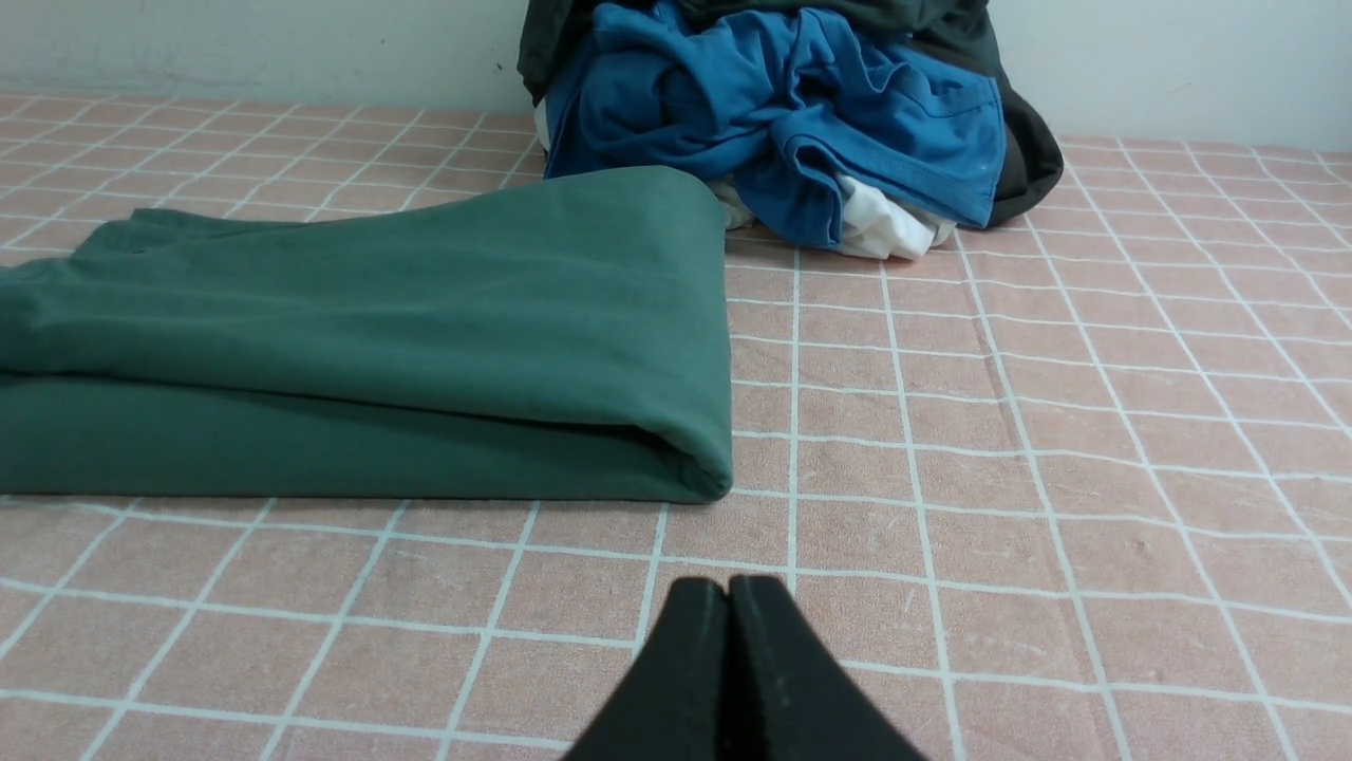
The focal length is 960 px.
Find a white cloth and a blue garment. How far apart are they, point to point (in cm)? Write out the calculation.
White cloth: pixel (889, 228), depth ≈ 52.4 cm
Blue garment: pixel (782, 104), depth ≈ 53.5 cm
Gap across the image ≈ 9.2 cm
Depth gap = 53.5 - 52.4 = 1.1 cm
Distance = √(gap across the image² + depth gap²) = √(9.2² + 1.1²) = 9.3 cm
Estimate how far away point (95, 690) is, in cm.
28.2
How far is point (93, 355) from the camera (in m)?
0.35
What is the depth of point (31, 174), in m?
0.62
